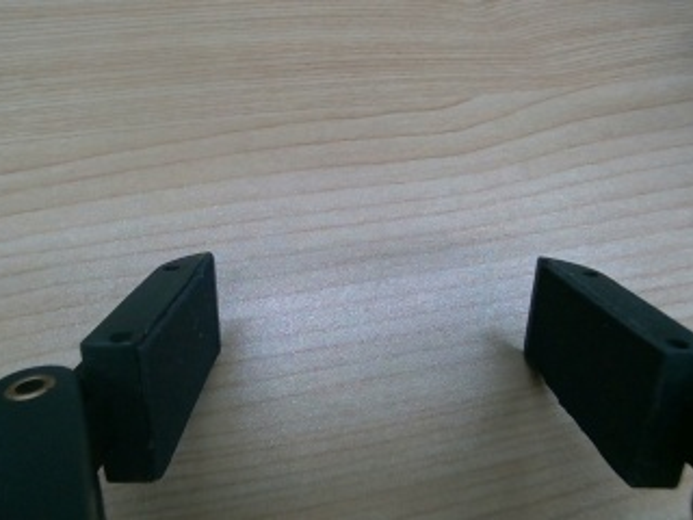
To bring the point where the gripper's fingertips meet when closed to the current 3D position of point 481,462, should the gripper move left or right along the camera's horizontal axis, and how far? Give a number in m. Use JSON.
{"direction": "right", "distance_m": 0.023}

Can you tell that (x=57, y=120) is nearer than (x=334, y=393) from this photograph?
No

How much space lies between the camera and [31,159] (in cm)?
13.2

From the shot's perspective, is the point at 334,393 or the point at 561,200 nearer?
the point at 334,393

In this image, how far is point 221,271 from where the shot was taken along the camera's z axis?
11.9 centimetres

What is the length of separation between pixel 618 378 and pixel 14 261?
13.4 centimetres

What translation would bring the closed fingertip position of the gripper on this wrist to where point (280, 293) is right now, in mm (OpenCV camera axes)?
(-22, 1, 3)

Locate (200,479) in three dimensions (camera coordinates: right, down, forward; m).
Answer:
(-0.030, 0.046, 0.096)

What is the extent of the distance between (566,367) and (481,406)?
29 mm

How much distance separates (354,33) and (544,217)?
3.58 inches

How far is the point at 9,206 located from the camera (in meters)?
0.124

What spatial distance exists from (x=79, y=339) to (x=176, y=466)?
0.039m

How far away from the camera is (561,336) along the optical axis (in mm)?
83

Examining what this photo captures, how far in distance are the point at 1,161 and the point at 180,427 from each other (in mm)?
107

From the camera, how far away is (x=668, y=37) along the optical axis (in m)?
0.170

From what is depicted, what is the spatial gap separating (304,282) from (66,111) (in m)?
0.094

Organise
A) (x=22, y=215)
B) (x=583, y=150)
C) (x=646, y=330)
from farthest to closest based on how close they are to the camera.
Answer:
(x=583, y=150) → (x=22, y=215) → (x=646, y=330)

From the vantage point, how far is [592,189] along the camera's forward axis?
0.448 ft

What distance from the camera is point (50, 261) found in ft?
0.384

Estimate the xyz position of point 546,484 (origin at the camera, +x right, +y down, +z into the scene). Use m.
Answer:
(0.042, 0.047, 0.099)

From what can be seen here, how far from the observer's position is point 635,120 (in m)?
0.150

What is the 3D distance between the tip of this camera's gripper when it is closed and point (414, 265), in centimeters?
1.6

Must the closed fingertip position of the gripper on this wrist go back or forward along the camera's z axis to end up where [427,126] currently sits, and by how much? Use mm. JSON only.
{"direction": "forward", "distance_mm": 31}

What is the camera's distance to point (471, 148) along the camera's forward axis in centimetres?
14.2

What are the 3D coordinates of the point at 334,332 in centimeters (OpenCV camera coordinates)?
(-0.3, 1.7, 11.3)

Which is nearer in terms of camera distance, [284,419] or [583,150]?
[284,419]

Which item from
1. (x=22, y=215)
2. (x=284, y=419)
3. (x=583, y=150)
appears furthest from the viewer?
(x=583, y=150)
